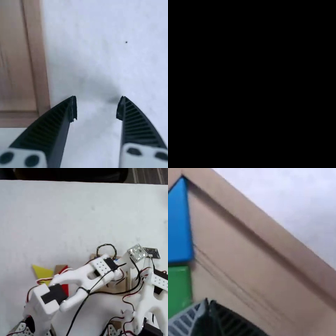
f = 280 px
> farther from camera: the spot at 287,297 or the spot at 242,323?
the spot at 287,297
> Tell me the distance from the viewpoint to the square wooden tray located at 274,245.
12.8cm
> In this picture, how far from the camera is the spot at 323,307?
13.6cm
